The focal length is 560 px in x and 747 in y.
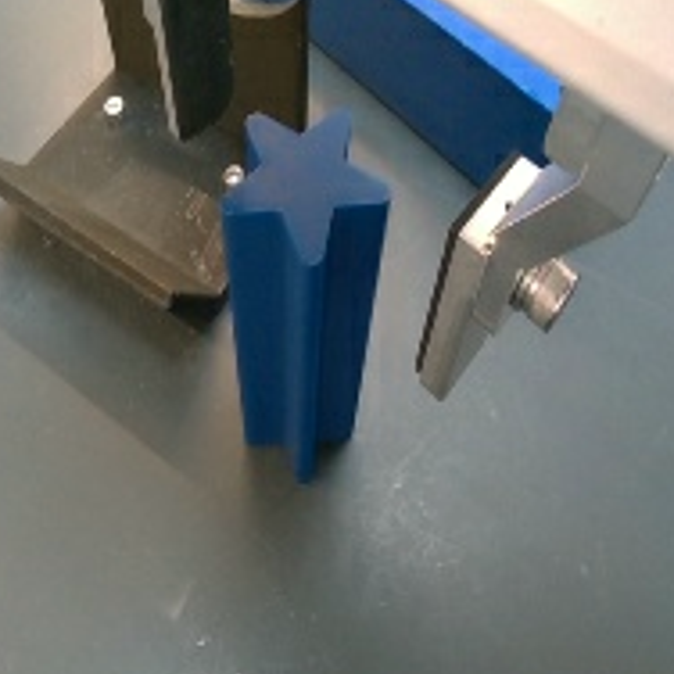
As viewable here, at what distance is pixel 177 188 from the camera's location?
0.264m

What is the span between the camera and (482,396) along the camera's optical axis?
0.236m

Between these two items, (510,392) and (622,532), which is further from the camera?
(510,392)

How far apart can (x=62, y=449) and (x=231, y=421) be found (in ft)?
0.218

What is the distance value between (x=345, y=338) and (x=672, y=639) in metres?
0.137

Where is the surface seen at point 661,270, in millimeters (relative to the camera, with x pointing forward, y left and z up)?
(272, -150, 23)

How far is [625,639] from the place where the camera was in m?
0.200

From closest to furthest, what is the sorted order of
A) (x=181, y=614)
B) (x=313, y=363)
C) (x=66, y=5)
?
(x=313, y=363)
(x=181, y=614)
(x=66, y=5)

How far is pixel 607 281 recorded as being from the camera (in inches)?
10.54

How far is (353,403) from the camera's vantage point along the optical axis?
206mm

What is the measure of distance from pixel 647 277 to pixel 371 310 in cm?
16.6

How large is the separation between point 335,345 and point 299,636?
7.7cm

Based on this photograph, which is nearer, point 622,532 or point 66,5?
point 622,532

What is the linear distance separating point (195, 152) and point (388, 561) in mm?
173

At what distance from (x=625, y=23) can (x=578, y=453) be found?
187 millimetres

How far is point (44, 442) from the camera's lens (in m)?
0.211

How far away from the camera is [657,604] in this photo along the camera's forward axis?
0.677 ft

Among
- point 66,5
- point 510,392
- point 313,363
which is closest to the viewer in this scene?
point 313,363

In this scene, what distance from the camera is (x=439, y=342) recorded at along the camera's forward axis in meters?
0.126

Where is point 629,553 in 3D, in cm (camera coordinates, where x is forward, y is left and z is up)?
(21.3, -10.5, -5.9)

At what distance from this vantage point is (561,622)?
0.659ft

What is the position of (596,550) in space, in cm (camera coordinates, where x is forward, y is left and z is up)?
(21.3, -9.4, -5.8)

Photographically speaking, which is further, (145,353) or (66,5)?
(66,5)
